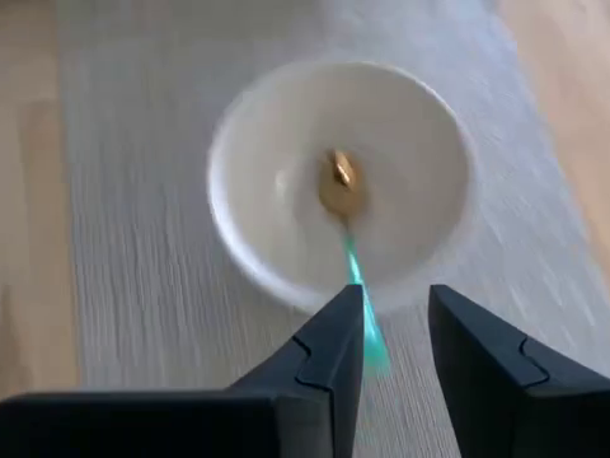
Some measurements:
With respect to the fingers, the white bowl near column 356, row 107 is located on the left.
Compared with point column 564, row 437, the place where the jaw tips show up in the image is higher.
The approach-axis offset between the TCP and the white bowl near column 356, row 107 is 18.9 cm.
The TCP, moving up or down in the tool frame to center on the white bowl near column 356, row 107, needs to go 3.6 cm up.
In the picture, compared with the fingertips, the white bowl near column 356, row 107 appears higher.
